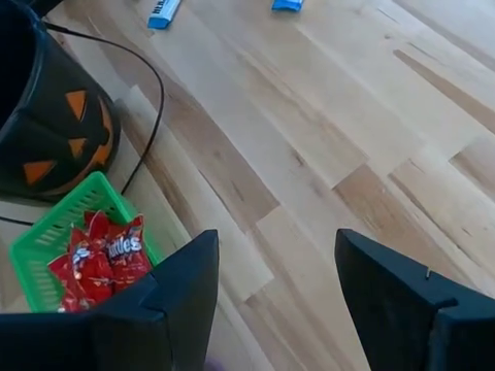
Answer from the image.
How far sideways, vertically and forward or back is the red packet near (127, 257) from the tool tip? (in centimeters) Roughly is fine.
left by 11 cm / down by 9 cm / forward by 13 cm
